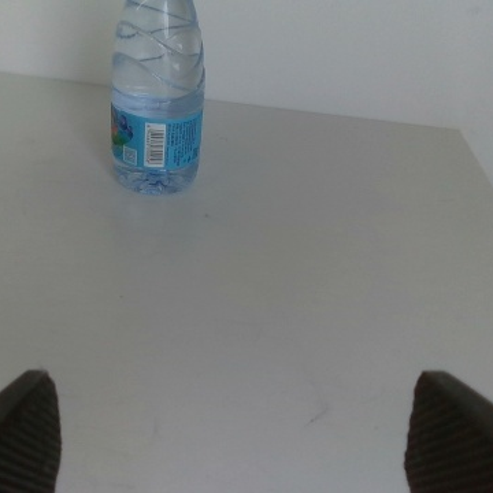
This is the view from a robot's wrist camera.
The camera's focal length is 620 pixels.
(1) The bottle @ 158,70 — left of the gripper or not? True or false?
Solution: True
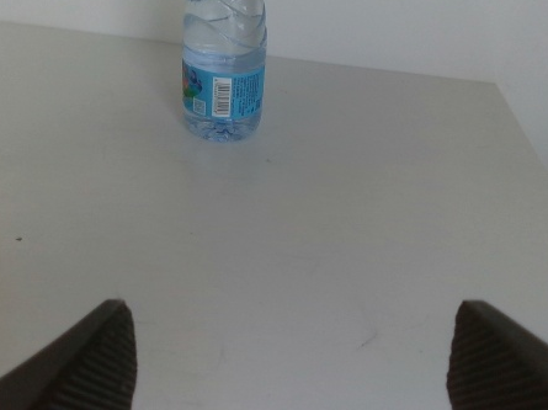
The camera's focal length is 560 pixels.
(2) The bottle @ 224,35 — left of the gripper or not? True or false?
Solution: True
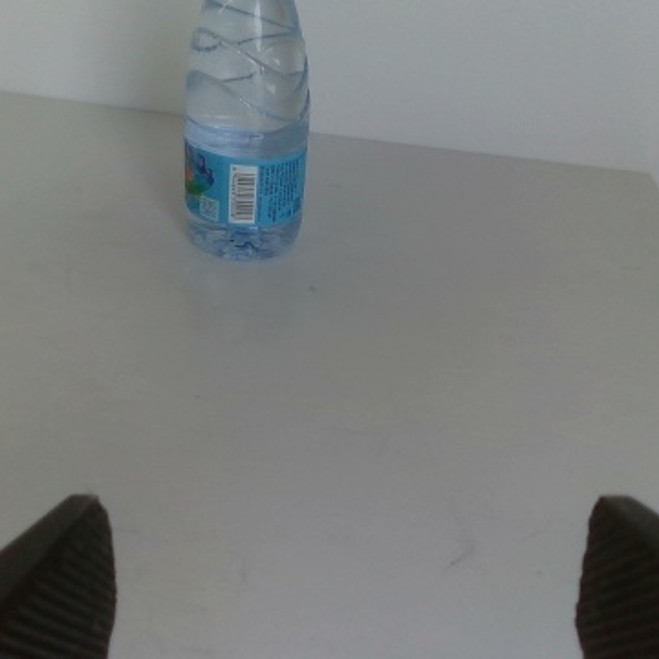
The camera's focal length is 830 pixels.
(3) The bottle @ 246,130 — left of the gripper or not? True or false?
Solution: True
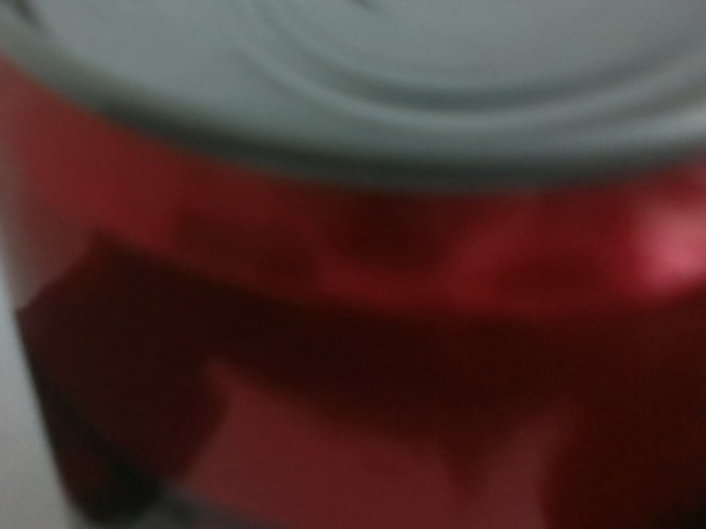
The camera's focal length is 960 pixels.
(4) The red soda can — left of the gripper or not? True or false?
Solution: False
